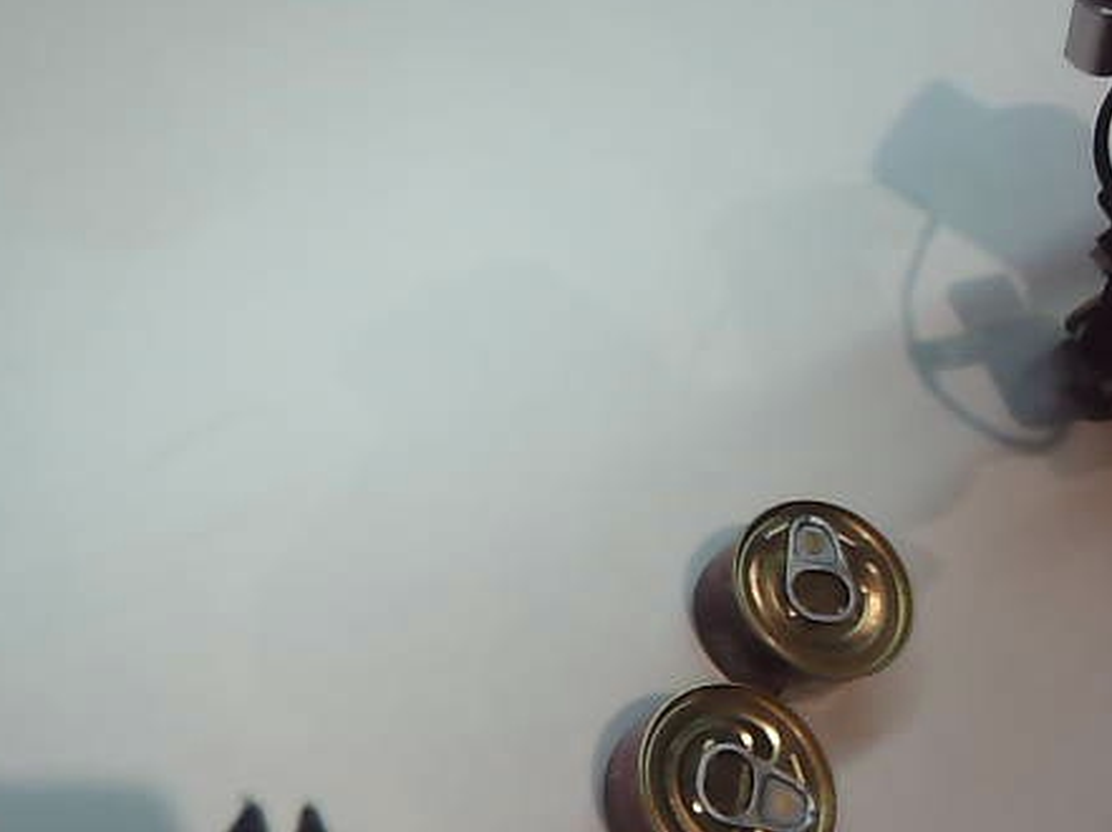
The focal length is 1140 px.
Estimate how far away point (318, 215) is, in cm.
41.6
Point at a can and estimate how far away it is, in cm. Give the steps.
Location: (717, 782)
Endpoints: (604, 801), (832, 781)
Size in the image = sqrt((832 - 604)**2 + (801 - 781)**2) = 229 px
Physical size ~ 6.2 cm
Distance from the camera = focal length * physical size / size in the image = 1140 * 6.2 / 229 = 30.9 cm
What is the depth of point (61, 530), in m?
0.352
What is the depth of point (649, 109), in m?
0.460
